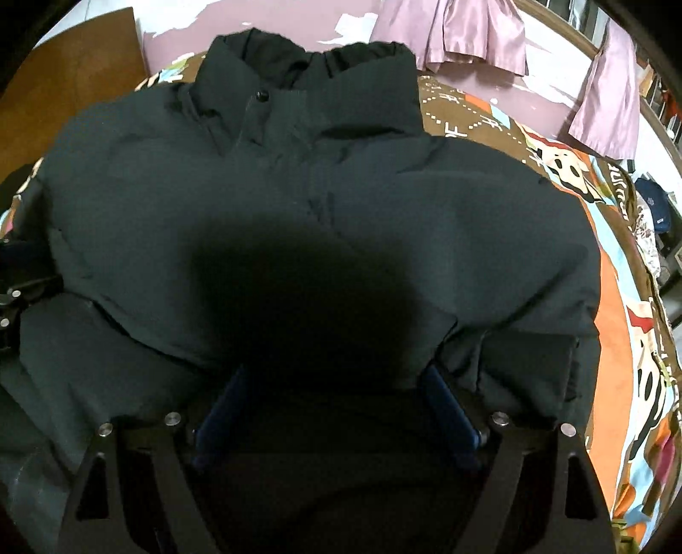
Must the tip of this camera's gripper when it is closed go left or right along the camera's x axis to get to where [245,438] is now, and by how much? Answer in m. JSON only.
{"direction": "left", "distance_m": 0.035}

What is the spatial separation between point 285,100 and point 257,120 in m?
0.03

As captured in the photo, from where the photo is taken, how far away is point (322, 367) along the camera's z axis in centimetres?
10.6

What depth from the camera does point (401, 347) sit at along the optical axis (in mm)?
108

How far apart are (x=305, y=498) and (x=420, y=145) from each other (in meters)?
0.21

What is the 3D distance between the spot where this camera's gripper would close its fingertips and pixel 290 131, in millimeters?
190

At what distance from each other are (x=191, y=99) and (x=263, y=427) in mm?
274

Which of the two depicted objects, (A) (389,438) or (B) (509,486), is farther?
(A) (389,438)

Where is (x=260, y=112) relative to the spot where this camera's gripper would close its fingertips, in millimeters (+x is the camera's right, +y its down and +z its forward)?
(-70, -201, 56)

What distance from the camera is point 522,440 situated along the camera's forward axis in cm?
5.5

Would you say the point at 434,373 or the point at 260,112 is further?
the point at 260,112

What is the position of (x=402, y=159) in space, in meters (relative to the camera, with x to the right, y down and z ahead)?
(0.044, -0.092, 0.156)

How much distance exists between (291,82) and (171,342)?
25.1 centimetres

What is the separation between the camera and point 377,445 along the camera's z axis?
0.280 feet

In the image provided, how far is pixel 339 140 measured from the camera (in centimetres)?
18.3

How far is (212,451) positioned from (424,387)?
89 millimetres

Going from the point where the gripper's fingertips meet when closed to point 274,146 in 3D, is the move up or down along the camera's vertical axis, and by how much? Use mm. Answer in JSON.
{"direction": "up", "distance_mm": 159}

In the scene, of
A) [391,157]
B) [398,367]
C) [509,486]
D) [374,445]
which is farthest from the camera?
[391,157]

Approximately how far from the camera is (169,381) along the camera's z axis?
93 mm

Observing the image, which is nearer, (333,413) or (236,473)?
(236,473)

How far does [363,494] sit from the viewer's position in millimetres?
62

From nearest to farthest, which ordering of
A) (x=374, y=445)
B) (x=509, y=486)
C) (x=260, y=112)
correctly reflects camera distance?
(x=509, y=486) → (x=374, y=445) → (x=260, y=112)

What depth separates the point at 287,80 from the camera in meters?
0.19

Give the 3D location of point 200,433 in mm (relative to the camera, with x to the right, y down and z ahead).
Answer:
(-41, 41, 63)

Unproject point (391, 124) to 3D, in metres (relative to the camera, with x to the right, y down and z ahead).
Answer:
(0.043, -0.136, 0.173)

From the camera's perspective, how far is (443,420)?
3.34 inches

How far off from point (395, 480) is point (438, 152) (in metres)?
0.19
